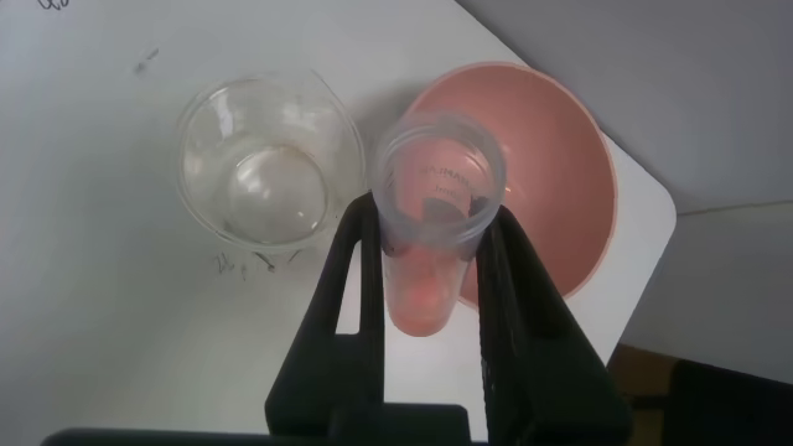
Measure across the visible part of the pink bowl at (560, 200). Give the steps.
Physical span: about 14.0 cm
Opposite edges: (461, 68), (608, 242)
Span in the image = sqrt((608 - 461)^2 + (242 - 68)^2) = 228 px
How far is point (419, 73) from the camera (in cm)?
30.8
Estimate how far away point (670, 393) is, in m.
0.818
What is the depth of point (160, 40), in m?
0.262
